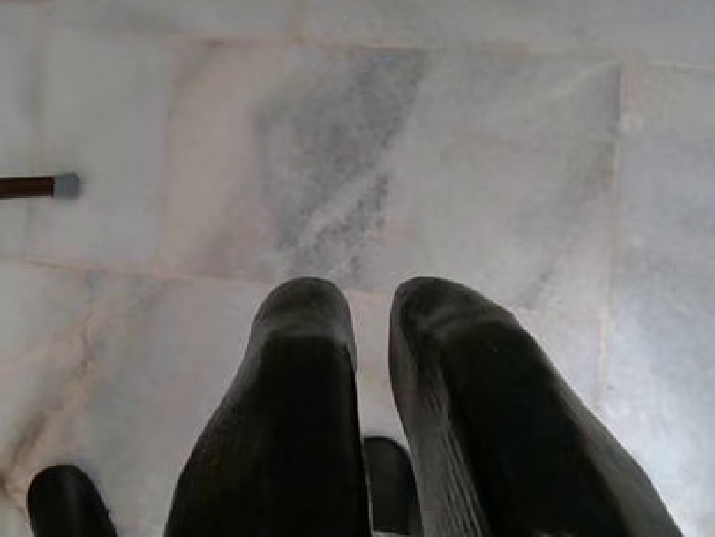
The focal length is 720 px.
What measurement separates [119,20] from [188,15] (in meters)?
0.080

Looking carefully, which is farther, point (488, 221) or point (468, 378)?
point (488, 221)

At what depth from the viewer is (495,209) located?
0.680m

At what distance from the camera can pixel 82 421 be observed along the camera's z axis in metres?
0.666

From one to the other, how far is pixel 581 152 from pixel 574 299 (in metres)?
0.137

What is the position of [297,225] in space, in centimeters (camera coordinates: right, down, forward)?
(-5.9, -4.2, 68.9)

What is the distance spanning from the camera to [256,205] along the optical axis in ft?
2.283

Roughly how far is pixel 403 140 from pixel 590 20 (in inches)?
8.39

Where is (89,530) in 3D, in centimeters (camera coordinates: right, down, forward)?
(-24.2, 23.7, 62.2)

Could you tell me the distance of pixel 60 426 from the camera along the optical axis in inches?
26.22

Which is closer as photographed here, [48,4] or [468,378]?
[468,378]

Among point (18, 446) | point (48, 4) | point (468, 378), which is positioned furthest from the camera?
point (48, 4)

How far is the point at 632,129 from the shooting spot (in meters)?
0.687

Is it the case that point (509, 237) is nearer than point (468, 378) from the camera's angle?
No

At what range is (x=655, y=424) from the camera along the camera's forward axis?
641mm

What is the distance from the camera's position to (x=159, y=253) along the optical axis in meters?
0.693

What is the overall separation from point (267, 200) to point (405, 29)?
221 mm

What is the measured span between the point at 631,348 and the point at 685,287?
7.3 centimetres

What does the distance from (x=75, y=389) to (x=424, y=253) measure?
362 millimetres

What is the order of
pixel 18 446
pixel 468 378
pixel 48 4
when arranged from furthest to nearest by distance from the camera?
1. pixel 48 4
2. pixel 18 446
3. pixel 468 378

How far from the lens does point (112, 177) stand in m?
0.713

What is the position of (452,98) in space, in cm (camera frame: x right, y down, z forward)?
(9.1, -16.5, 70.3)

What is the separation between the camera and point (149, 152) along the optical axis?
2.346ft
